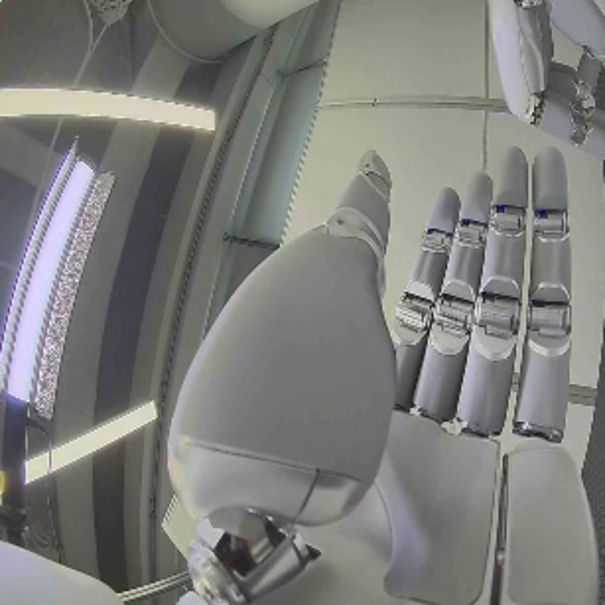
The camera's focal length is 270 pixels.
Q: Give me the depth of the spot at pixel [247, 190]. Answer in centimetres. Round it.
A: 206cm
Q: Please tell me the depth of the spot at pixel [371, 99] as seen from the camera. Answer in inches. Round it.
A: 41in
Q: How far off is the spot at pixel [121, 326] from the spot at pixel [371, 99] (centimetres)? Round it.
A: 196cm
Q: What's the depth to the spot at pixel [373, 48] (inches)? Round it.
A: 41in
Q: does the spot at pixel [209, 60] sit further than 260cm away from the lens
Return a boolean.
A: False
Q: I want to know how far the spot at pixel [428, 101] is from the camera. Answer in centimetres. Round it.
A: 88cm
